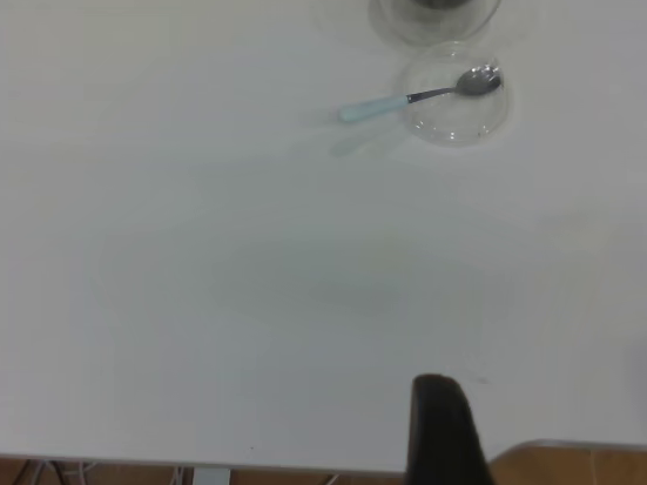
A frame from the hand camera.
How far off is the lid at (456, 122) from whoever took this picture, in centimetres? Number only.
55.9
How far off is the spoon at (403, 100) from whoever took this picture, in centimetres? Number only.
56.8
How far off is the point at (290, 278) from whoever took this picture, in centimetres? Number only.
50.3
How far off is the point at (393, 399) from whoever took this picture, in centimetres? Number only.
46.5
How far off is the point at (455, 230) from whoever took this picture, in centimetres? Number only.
51.9
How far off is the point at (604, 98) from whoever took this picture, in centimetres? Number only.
56.9
